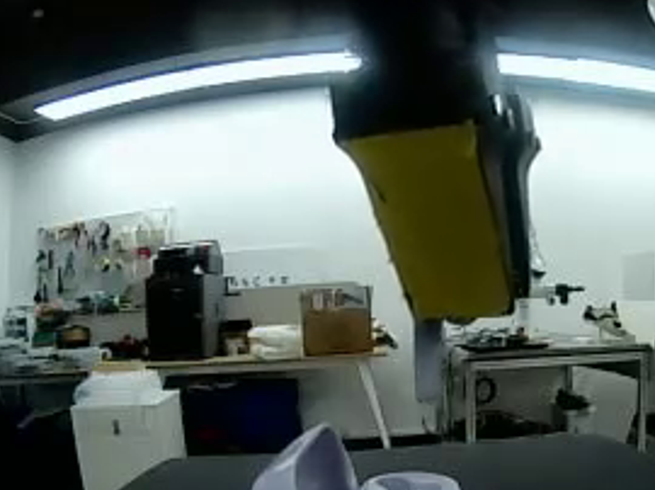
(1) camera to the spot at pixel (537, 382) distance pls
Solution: 2.96 meters.
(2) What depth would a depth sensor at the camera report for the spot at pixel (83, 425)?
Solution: 2.00 meters.
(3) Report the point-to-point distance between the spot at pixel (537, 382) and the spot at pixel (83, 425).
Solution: 2.63 meters.
